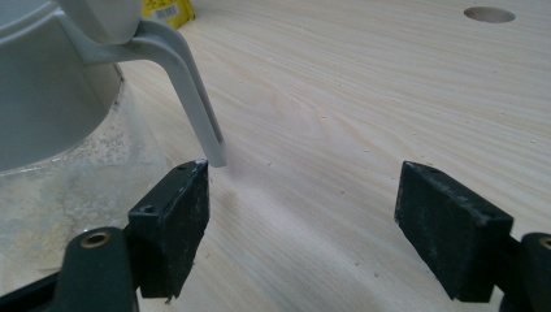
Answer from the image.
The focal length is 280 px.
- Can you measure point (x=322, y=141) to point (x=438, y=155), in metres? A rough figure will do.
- 0.07 metres
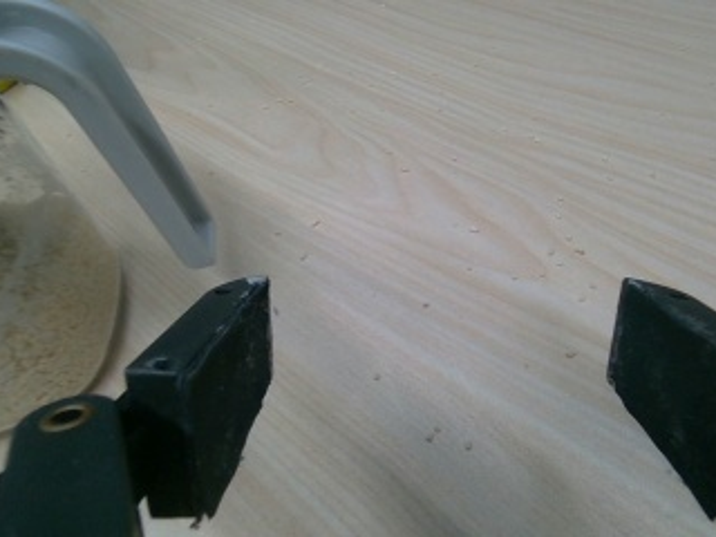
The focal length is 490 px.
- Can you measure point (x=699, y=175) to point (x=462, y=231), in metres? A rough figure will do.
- 0.10 metres
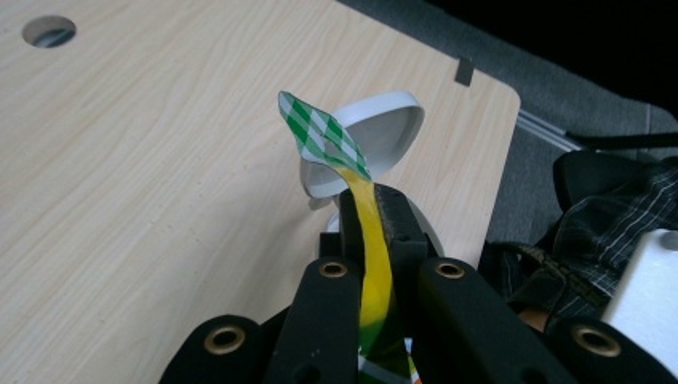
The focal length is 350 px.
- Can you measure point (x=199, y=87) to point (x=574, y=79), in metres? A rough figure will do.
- 1.74 metres
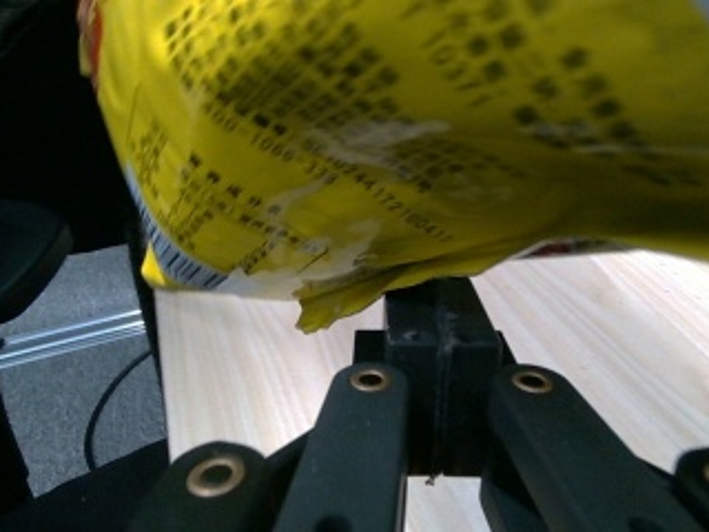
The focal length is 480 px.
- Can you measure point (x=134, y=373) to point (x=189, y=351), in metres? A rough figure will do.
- 0.89 metres
